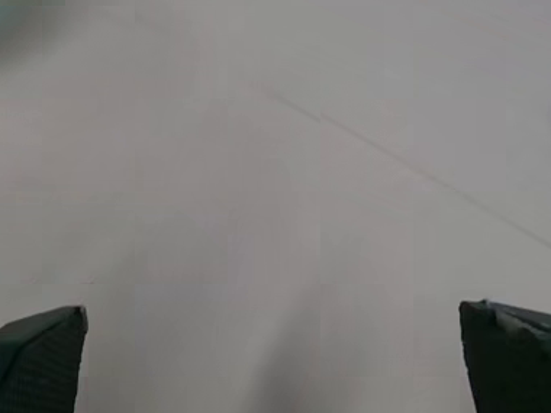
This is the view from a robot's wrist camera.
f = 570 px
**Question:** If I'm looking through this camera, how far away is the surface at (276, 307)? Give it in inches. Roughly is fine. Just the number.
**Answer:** 8

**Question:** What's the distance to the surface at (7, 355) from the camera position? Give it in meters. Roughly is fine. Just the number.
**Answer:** 0.07

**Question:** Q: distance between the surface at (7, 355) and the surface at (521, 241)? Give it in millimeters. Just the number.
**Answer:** 265

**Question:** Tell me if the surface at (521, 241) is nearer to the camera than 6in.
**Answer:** no

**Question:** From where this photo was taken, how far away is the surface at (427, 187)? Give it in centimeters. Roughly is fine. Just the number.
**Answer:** 28

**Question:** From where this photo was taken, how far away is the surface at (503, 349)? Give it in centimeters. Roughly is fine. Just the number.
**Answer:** 9

